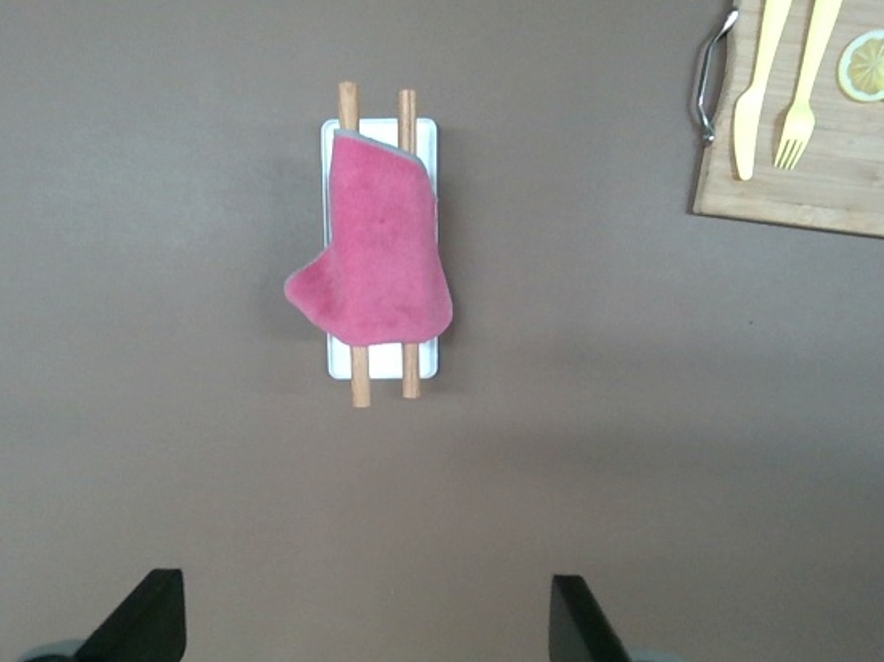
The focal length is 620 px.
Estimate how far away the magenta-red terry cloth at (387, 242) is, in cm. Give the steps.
Actual span: about 15.3 cm
Edges: (354, 344), (416, 157)
Span in pixels = sqrt((416 - 354)^2 + (344 - 157)^2) = 197 px
Depth = focal length * actual span / span in pixels = 620 * 15.3 / 197 = 48.2 cm
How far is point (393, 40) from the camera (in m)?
0.563
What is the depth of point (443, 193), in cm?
58.7
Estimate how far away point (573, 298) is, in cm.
60.3
